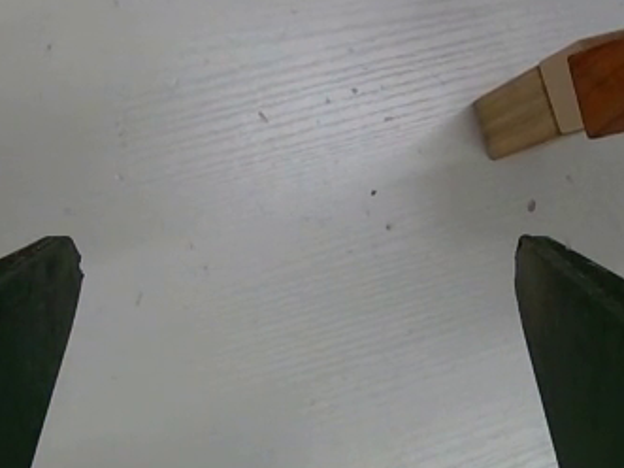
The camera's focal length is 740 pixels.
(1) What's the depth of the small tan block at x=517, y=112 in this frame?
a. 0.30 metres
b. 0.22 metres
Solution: a. 0.30 metres
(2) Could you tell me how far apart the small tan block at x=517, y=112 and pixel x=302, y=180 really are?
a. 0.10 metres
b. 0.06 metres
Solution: a. 0.10 metres
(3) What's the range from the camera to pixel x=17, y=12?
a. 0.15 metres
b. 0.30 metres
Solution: b. 0.30 metres
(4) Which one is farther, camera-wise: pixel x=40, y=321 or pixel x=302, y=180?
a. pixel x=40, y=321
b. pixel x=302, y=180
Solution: b. pixel x=302, y=180
